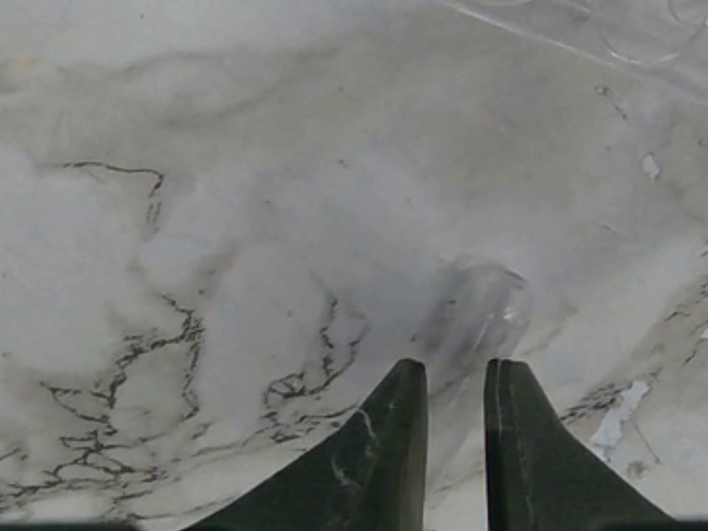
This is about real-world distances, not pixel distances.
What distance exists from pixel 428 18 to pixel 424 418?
0.06 metres

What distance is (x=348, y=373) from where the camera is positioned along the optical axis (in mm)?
160

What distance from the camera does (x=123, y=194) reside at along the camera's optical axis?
138mm

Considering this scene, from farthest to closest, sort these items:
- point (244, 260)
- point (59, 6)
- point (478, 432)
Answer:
1. point (478, 432)
2. point (244, 260)
3. point (59, 6)

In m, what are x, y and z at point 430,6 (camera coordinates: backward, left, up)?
(-0.123, -0.011, 0.037)

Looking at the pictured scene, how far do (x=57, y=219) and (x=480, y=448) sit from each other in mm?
90

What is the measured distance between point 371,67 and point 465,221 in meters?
0.03

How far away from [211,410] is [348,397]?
25 millimetres

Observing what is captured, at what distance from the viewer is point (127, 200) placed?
0.14 metres

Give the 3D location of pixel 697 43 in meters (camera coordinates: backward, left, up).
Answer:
(-0.126, -0.054, 0.035)

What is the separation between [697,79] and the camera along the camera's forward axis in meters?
0.13

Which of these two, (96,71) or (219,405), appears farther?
(219,405)

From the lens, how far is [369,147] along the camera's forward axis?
13.4 cm

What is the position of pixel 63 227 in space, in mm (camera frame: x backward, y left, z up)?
(-141, 44, 6)

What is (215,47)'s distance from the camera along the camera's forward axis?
126 millimetres

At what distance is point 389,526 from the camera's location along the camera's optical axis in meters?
0.09

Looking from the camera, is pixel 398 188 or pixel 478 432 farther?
pixel 478 432

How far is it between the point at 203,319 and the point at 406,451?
5.7 centimetres

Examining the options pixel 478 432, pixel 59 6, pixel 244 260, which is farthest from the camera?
pixel 478 432

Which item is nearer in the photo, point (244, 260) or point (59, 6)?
point (59, 6)

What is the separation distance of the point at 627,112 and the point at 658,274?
0.03 m

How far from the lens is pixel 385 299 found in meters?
0.15

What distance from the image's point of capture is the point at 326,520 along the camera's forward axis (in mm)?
80
